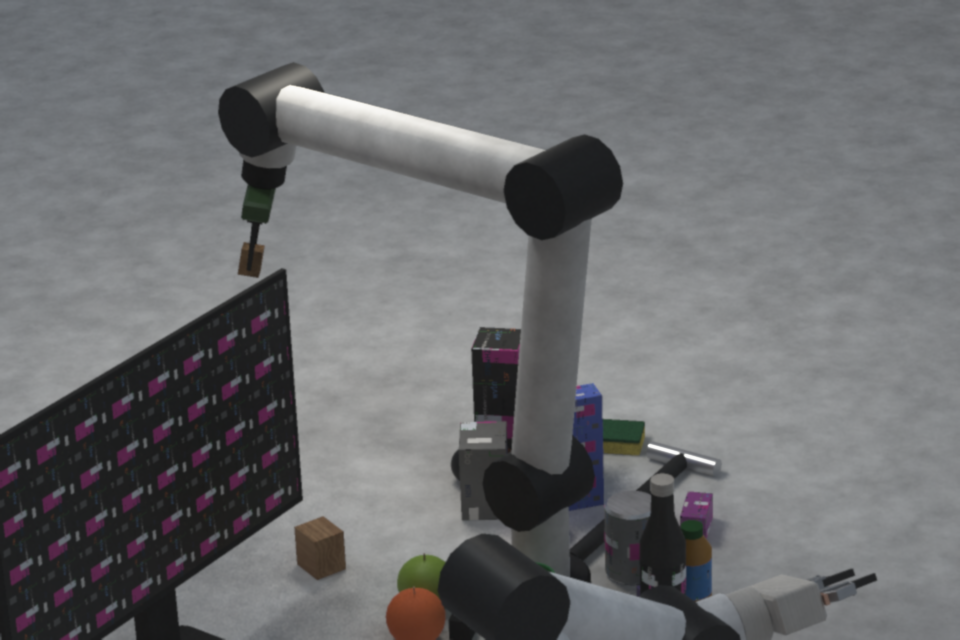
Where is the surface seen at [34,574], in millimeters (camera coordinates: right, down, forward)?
(-531, 303, 3367)

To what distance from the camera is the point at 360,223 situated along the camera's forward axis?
16.125 ft

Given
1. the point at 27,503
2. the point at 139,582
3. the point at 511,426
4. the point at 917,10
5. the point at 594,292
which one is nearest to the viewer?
the point at 27,503

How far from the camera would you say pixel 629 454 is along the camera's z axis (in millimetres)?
4151

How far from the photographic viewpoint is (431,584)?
375.4 centimetres

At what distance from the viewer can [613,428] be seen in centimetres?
417.2

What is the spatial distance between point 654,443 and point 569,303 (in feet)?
2.046

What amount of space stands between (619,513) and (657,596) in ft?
1.120

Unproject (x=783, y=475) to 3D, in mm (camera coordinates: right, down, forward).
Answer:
(439, 225, 4085)

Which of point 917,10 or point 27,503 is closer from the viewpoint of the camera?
point 27,503

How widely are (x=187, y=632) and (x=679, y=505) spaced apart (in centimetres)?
74.0

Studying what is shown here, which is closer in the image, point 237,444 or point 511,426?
point 237,444

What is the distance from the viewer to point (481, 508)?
3.993 metres

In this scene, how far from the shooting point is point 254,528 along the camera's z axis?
3.716 metres

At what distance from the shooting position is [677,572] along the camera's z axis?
3.661 meters

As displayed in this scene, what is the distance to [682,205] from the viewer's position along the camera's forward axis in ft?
16.194

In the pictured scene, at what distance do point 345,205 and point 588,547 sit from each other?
127.2 cm
